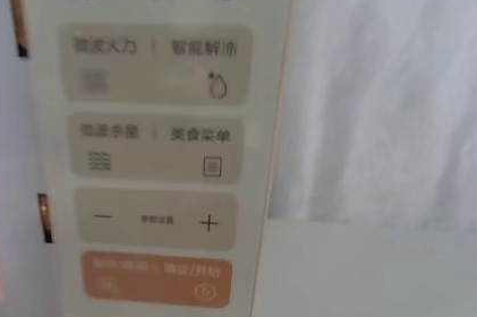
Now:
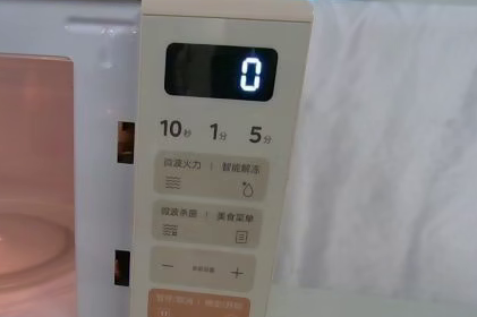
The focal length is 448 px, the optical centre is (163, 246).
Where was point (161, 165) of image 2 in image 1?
[71, 52]
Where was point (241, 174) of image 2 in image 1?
[206, 59]
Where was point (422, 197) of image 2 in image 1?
[466, 101]
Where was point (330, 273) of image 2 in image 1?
[347, 202]
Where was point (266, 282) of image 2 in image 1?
[255, 235]
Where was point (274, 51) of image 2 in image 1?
out of view
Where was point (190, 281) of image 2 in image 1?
[140, 238]
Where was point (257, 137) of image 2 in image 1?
out of view
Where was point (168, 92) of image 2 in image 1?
out of view
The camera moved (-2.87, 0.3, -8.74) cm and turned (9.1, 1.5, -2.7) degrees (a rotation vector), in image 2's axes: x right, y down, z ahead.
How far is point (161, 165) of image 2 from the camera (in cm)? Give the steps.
In image 1: (71, 52)
Lens distortion: small
Corrected for the turn = (71, 52) rotated by (-9.1, -1.5, 2.7) degrees = (71, 127)
Parallax in x = 71 − 161 = -90 px
Pixels from centre = 71 − 163 = -92 px
Depth = (focal length × move right − pixels from centre × move ahead) / parallax = (448 × (-2.87) − (-92) × (-8.74)) / (-90) = (-1285.76 − 804.08) / (-90) = -2089.84 / (-90) = 23.2 cm
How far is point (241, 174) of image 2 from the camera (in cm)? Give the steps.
In image 1: (206, 59)
Lens distortion: small
Corrected for the turn = (206, 59) rotated by (-9.1, -1.5, 2.7) degrees = (199, 140)
Parallax in x = 199 − 241 = -42 px
Pixels from centre = 199 − 163 = 36 px
Depth = (focal length × move right − pixels from centre × move ahead) / parallax = (448 × (-2.87) − 36 × (-8.74)) / (-42) = (-1285.76 − (-314.64)) / (-42) = -971.12 / (-42) = 23.1 cm
